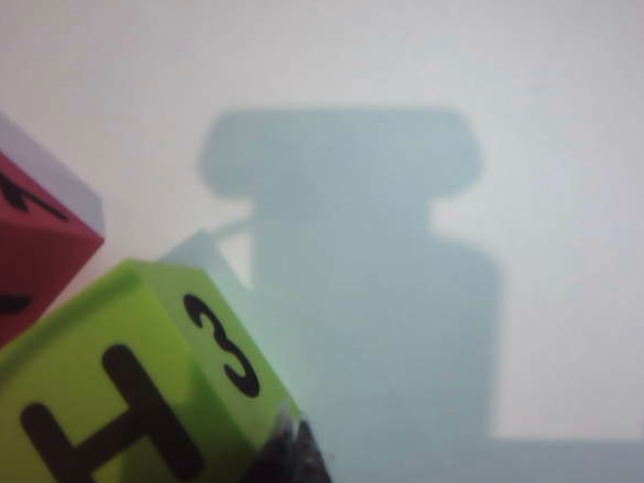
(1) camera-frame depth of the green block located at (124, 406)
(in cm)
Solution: Close to 10.1 cm.
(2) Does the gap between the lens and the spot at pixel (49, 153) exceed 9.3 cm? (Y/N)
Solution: Y
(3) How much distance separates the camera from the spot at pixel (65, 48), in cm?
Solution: It's about 16.7 cm away.
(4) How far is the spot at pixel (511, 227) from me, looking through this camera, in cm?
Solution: Roughly 14.9 cm from the viewpoint.
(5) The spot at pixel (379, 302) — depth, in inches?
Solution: Depth: 5.9 in.
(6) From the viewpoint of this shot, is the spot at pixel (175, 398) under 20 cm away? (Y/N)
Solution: Y
